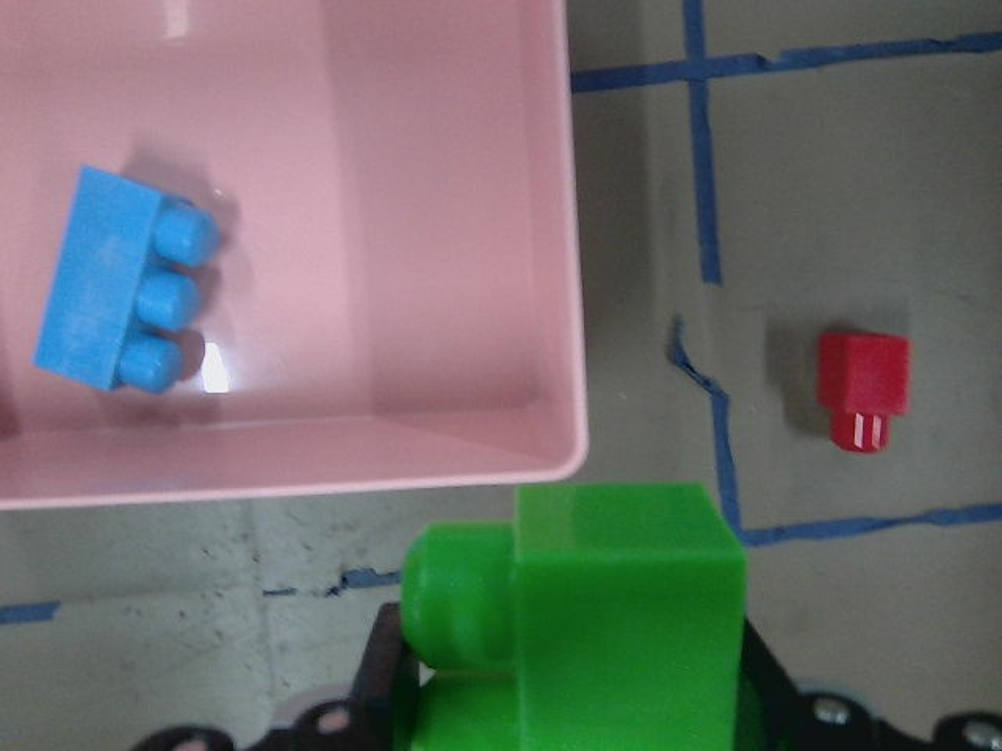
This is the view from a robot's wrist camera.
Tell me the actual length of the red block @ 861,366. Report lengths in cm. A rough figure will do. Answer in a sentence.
It comes to about 6 cm.

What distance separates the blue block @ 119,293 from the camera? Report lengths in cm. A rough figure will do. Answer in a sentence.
The blue block @ 119,293 sits about 33 cm away.

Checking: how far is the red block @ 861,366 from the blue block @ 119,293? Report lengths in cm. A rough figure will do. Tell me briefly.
Approximately 35 cm.

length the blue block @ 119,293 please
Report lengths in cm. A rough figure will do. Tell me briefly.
Best guess, 9 cm.

